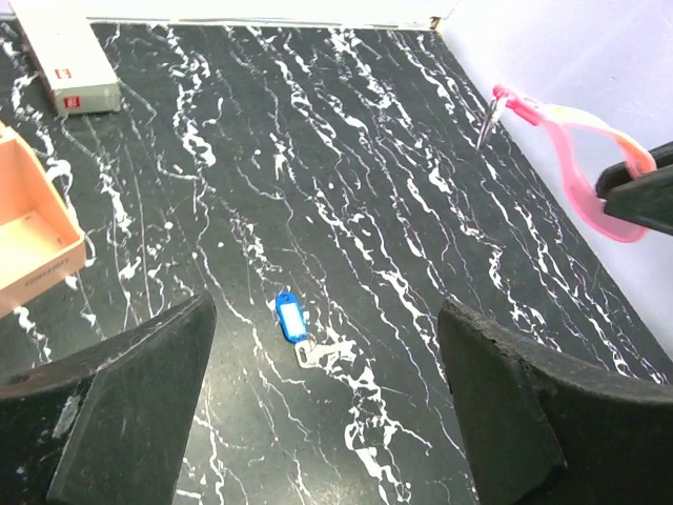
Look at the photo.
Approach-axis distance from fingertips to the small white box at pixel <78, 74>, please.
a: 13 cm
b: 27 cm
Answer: b: 27 cm
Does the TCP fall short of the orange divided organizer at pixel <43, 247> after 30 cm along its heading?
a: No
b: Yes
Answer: a: No
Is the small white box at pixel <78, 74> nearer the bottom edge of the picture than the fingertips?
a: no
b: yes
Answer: a: no
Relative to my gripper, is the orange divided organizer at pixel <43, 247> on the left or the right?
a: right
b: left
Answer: b: left
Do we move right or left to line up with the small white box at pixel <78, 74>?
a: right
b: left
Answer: b: left
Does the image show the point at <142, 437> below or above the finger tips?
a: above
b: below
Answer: b: below
